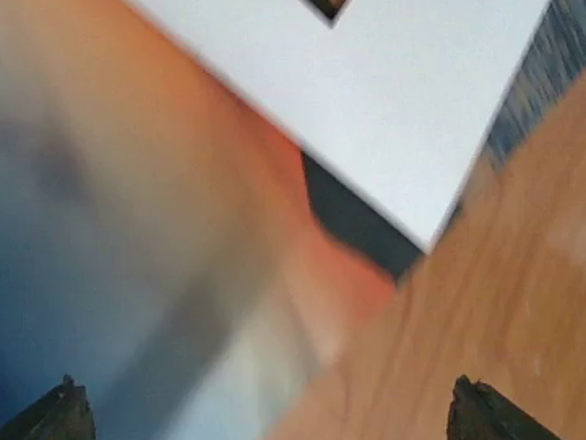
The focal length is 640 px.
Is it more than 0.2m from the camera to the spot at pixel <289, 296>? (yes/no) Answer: no
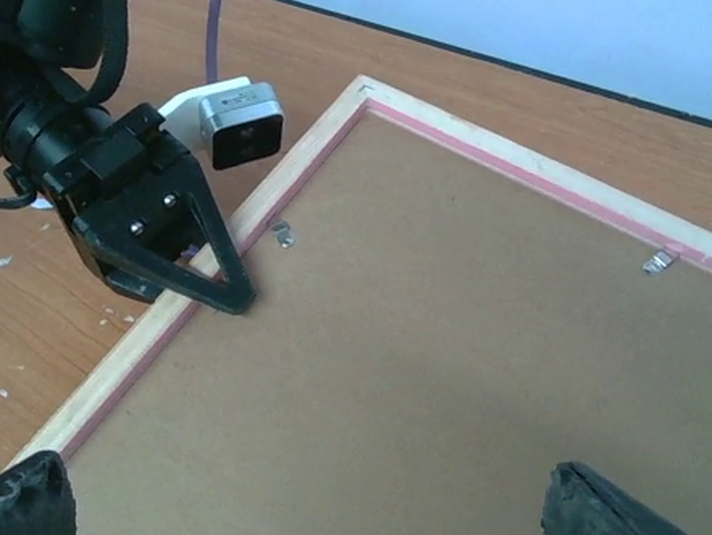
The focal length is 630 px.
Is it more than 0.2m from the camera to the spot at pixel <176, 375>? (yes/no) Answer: yes
